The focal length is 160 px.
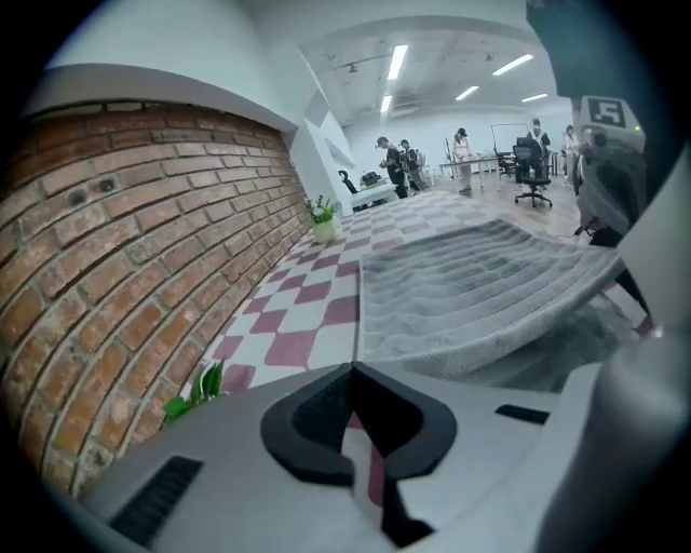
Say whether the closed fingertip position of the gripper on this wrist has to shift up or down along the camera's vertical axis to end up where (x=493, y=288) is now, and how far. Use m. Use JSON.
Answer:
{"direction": "up", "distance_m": 0.040}

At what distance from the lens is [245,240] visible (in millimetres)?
503

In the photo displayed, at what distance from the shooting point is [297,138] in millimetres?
871

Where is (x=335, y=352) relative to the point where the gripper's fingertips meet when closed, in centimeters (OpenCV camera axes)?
(-2.6, 4.3, 9.4)

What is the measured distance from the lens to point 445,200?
1.932ft

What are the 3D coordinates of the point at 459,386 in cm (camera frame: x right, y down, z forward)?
(5.2, 5.1, 6.0)

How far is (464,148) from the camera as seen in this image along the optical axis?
2956mm

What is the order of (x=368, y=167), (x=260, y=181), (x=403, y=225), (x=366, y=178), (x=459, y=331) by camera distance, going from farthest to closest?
(x=368, y=167) > (x=366, y=178) > (x=260, y=181) > (x=403, y=225) > (x=459, y=331)

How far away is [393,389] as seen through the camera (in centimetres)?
7.1

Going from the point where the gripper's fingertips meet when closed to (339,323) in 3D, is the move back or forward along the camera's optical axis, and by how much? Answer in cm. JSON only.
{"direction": "forward", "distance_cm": 13.6}

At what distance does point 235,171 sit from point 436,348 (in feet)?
2.617

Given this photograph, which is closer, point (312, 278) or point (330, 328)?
point (330, 328)

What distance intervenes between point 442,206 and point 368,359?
1.985 feet

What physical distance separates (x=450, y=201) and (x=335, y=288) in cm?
59.3

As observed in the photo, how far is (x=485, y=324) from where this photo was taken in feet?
0.511

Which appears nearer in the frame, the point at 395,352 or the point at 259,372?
the point at 395,352

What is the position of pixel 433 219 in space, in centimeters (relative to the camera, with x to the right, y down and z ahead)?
(26.2, -18.7, 45.4)

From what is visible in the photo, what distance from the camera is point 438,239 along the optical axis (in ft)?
1.142

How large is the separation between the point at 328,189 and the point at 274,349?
1120 millimetres

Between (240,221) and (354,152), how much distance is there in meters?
5.409

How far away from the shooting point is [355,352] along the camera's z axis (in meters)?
0.195

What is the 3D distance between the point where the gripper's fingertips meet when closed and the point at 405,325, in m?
0.113

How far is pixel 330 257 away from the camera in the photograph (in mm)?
475

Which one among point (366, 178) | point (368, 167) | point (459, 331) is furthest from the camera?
point (368, 167)

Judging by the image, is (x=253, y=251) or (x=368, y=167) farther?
(x=368, y=167)

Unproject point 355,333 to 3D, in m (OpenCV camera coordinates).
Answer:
(0.009, 0.075, 0.220)

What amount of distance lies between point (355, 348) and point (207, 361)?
1.104 feet
